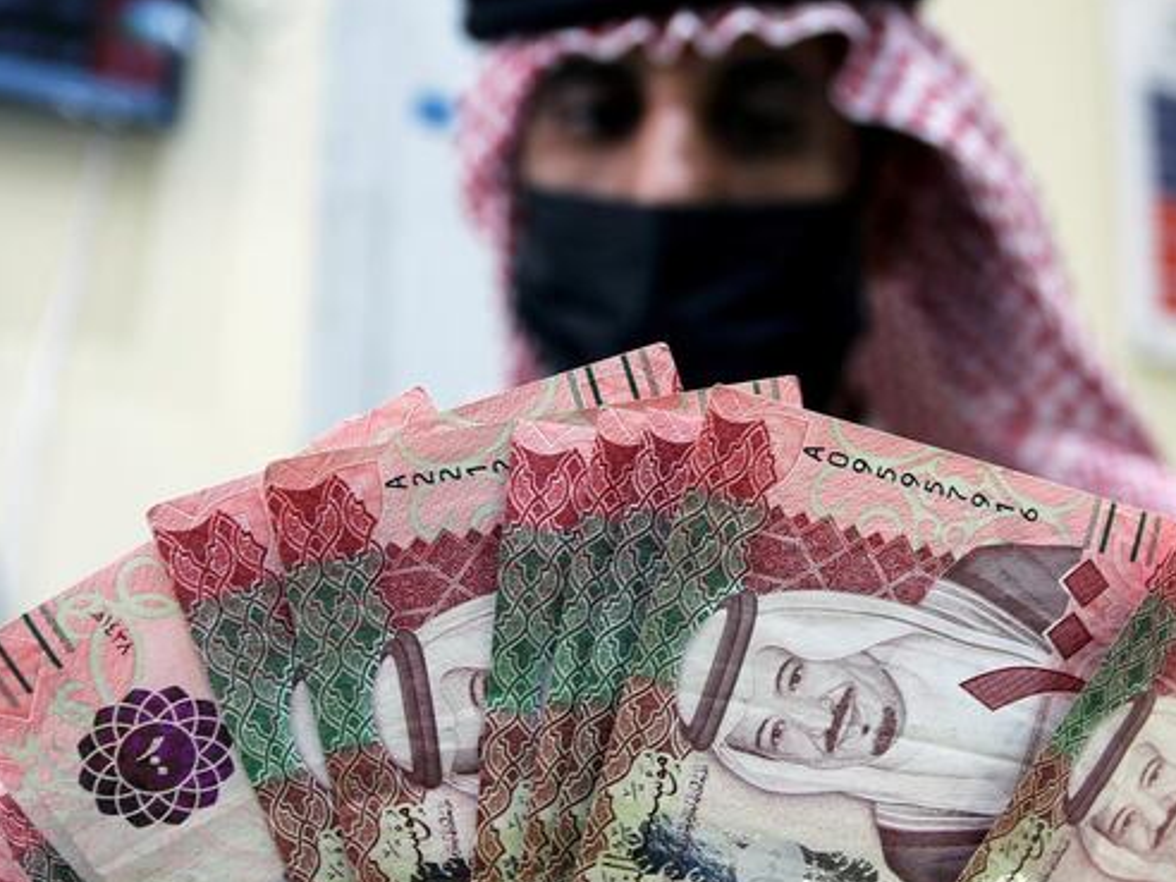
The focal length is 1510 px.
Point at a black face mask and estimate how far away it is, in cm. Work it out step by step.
Pixel: (694, 285)
Edges: (512, 268), (861, 302)
Size in the image = √((861 − 512)² + (302 − 268)²) = 351 px
Physical size ≈ 13.0 cm
Depth = focal length × physical size / size in the image = 1510 × 13.0 / 351 = 55.9 cm
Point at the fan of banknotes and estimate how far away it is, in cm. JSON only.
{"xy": [653, 766], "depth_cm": 25.9}
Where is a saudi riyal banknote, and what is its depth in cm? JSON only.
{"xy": [811, 751], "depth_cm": 26.5}
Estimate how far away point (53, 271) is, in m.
0.684
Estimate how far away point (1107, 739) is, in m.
0.263
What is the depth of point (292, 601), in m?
0.259
